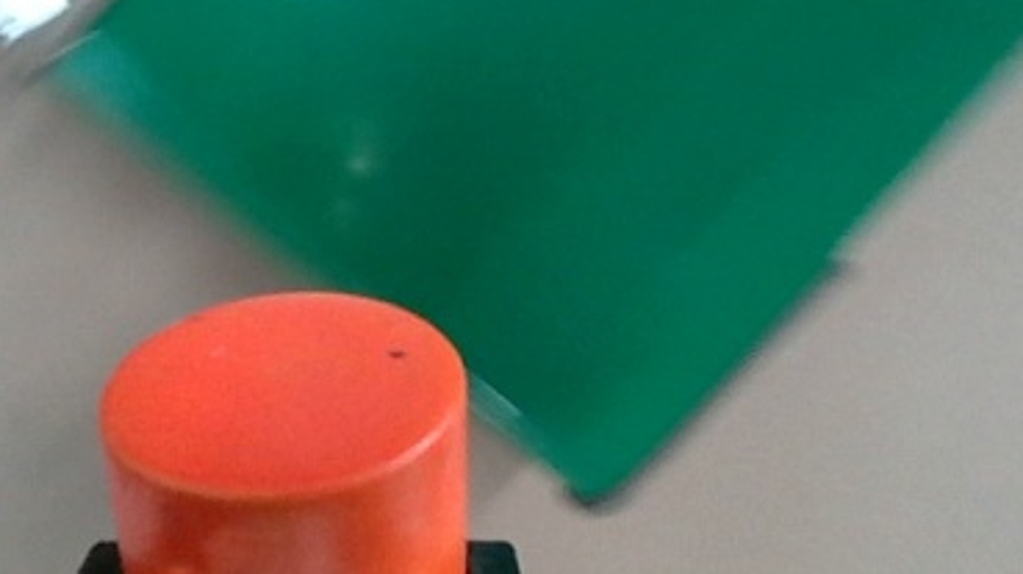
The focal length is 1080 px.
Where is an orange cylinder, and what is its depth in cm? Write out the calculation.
Pixel: (286, 431)
Edge pixels: (125, 572), (463, 566)
Size in the image = √((463 - 125)² + (572 - 566)²) = 338 px
Real size ≈ 4.1 cm
Distance = focal length × real size / size in the image = 1080 × 4.1 / 338 = 13.1 cm
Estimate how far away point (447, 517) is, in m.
0.128
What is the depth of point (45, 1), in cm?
19.7
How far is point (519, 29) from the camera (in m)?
0.208
